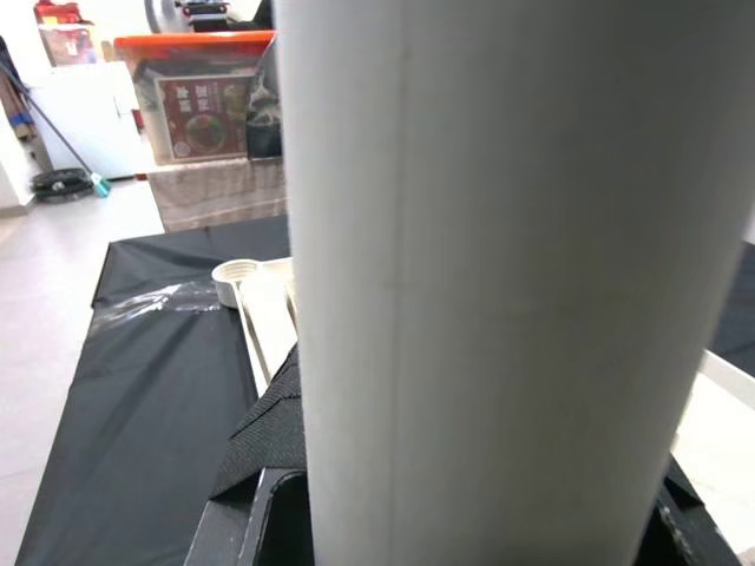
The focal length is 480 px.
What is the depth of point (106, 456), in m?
0.367
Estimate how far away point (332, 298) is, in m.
0.049
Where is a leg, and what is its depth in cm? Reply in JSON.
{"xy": [472, 296], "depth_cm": 4.4}
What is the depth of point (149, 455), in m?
0.367
